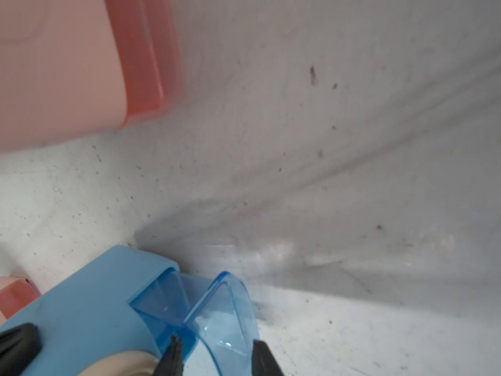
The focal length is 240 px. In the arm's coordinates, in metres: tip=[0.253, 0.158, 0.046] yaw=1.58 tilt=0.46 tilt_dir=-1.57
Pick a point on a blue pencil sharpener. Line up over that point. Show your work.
Blue pencil sharpener: pixel (90, 311)
Spot straight below the gripper: (231, 332)
Offset right in the picture ≈ -0.053 m
Offset up in the picture ≈ 0.010 m
Picture right, in the arm's axes = (cos(yaw), sin(yaw)) = (cos(1.58), sin(1.58)) = (-0.009, 1.000)
Picture up, in the arm's axes = (-sin(yaw), cos(yaw)) = (-1.000, -0.009)
Move = offset right · picture right + offset up · picture up = -0.053 · (-0.009, 1.000) + 0.010 · (-1.000, -0.009) = (-0.010, -0.053) m
New position = tip + move = (0.253, 0.158) + (-0.010, -0.053) = (0.243, 0.105) m
Length of the move = √((-0.010)² + (-0.053)²) = 0.054 m
Lined up before the move (within 0.02 m)? 0.054 ≥ 0.02, so no
